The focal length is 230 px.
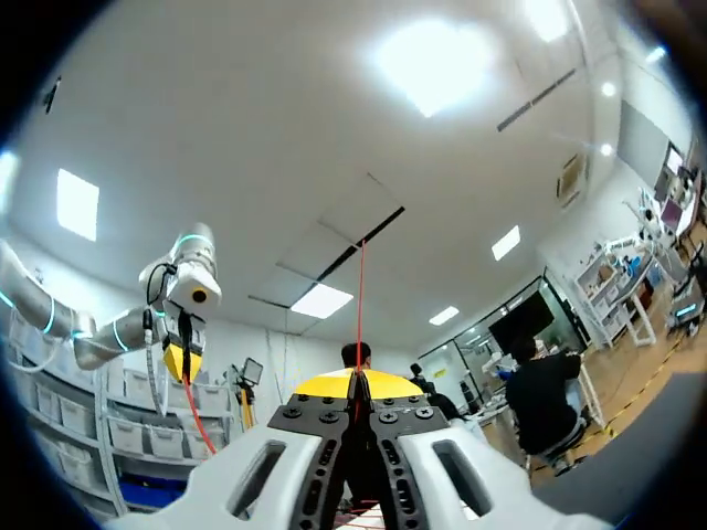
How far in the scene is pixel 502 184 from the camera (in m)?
2.168

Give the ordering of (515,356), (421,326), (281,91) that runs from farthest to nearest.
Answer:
(421,326) → (515,356) → (281,91)

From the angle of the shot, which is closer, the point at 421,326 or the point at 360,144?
the point at 360,144

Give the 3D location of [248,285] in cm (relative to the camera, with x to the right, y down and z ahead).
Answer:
(-115.9, 16.2, 224.1)

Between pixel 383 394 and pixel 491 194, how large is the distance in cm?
278.4

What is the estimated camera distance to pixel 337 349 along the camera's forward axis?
383.8 centimetres

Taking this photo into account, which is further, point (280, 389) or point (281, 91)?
point (280, 389)

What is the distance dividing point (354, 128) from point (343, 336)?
3.229m

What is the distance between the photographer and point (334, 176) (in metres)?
1.640

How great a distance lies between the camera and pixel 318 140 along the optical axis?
138.9 cm

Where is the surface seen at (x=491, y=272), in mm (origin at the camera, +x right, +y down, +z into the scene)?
(2376, 41, 3720)

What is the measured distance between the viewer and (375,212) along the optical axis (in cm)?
202.5

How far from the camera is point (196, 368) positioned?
225 mm

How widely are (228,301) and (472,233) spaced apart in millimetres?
3057

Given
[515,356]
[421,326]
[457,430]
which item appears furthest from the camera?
[421,326]

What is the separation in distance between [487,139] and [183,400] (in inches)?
133.58

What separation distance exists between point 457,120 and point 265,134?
57.80 inches

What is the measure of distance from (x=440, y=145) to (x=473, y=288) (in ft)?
10.146

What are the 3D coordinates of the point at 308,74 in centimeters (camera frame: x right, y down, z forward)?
(-30.2, -117.4, 100.9)

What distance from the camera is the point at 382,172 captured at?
173.3 cm

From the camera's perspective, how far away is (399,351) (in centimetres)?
528.2

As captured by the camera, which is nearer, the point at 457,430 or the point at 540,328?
the point at 457,430

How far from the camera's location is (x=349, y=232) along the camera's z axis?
2.119m
